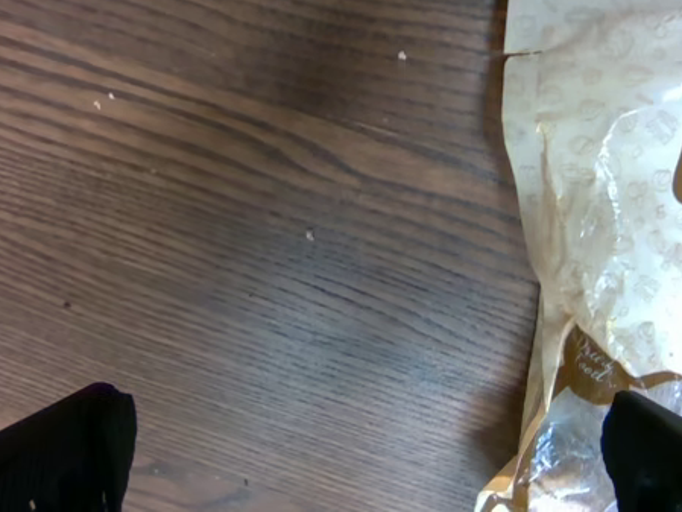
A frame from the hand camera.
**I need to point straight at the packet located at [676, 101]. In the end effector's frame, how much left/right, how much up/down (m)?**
Right 0.07m, up 0.05m.

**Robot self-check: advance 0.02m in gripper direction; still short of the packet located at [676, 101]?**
Yes.

